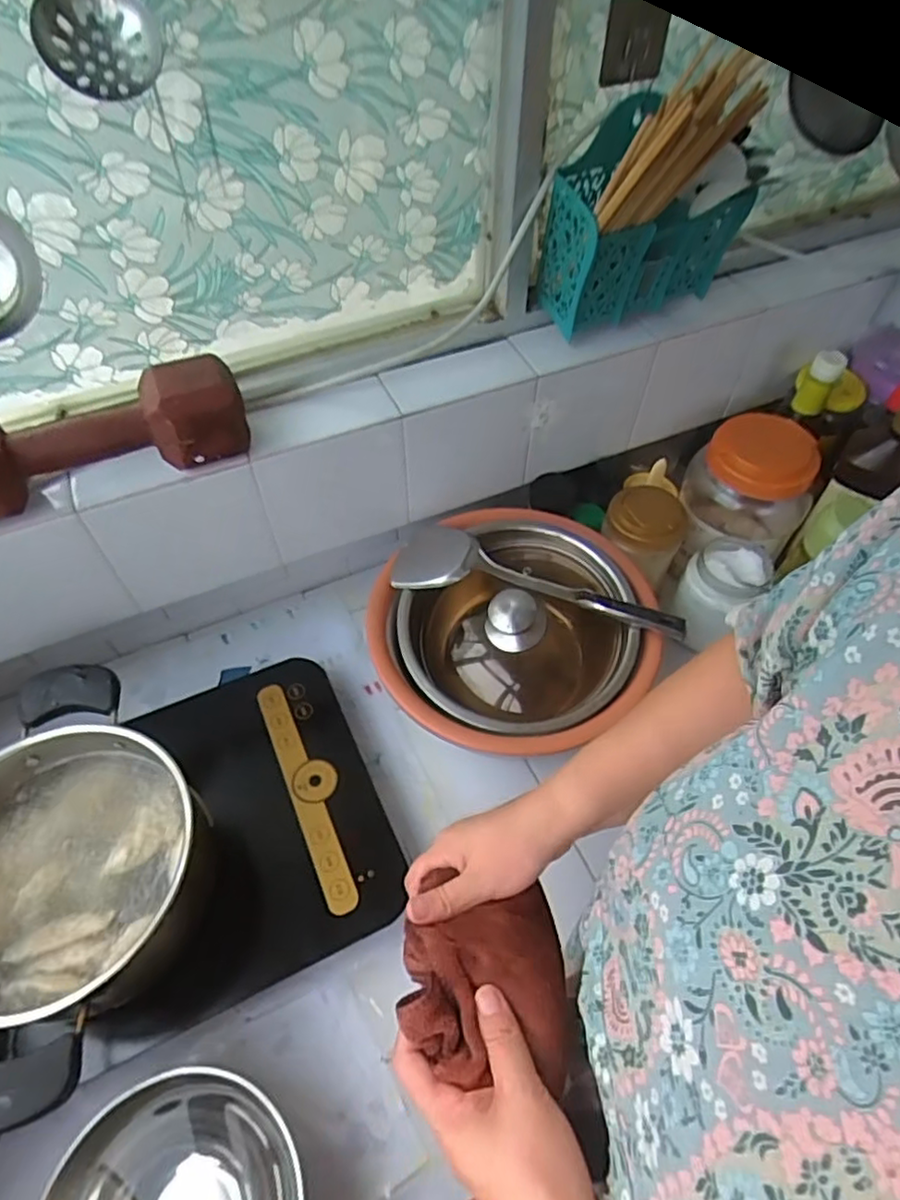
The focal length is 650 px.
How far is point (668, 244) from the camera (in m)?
0.58
